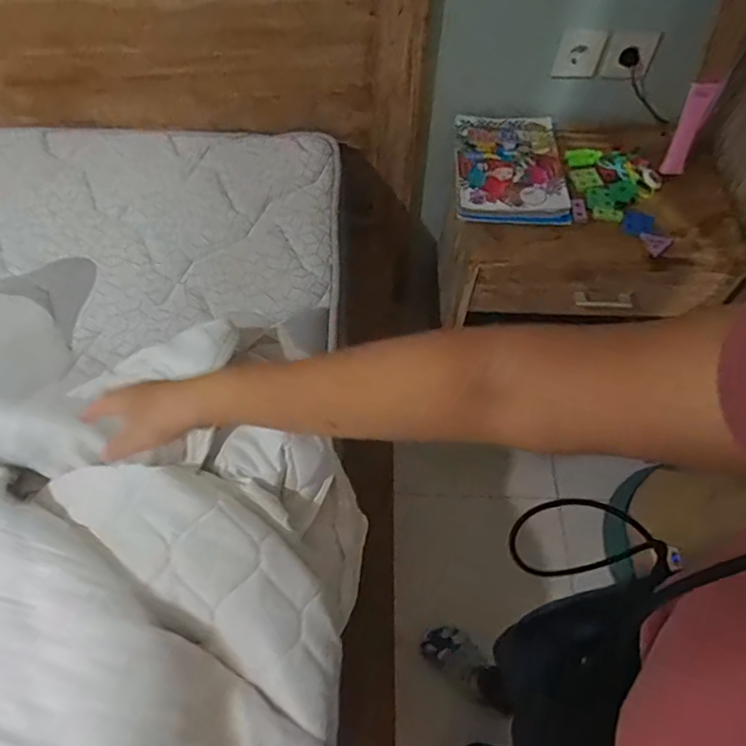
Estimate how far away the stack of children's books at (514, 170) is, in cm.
107.6
